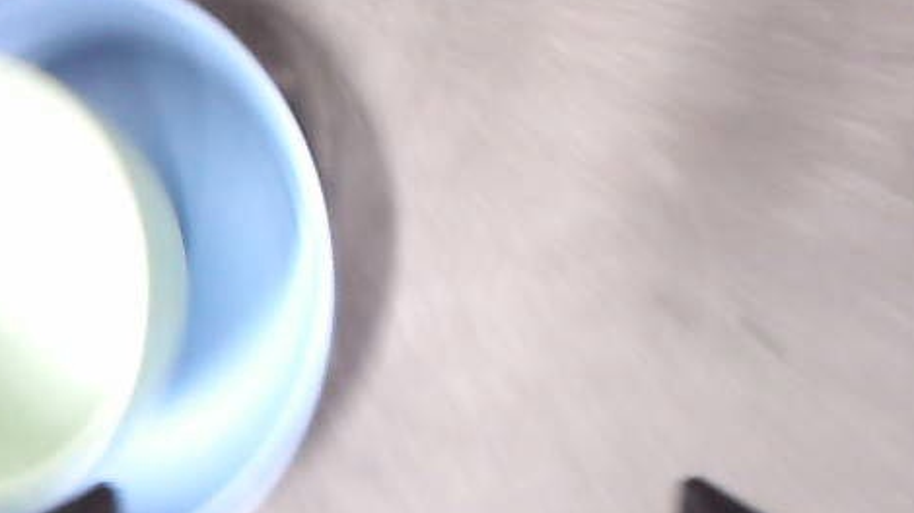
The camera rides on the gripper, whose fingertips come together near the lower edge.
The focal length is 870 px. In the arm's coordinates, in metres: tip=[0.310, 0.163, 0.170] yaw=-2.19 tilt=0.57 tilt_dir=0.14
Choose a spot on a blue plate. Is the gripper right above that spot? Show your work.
Blue plate: pixel (160, 68)
Going straight down, the gripper lands at: (595, 416)
Offset right in the picture ≈ -0.137 m
Offset up in the picture ≈ 0.108 m
Picture right, in the arm's axes = (cos(yaw), sin(yaw)) = (cos(-2.19), sin(-2.19)) = (-0.580, -0.814)
Picture up, in the arm's axes = (-sin(yaw), cos(yaw)) = (0.814, -0.580)
Move = offset right × picture right + offset up × picture up = -0.137 × (-0.580, -0.814) + 0.108 × (0.814, -0.580) = (0.167, 0.049) m
New position = tip + move = (0.310, 0.163) + (0.167, 0.049) = (0.477, 0.212) m
Length of the move = √(0.167² + 0.049²) = 0.174 m
Lined up (within 0.02 m)? 0.174 ≥ 0.02, so no
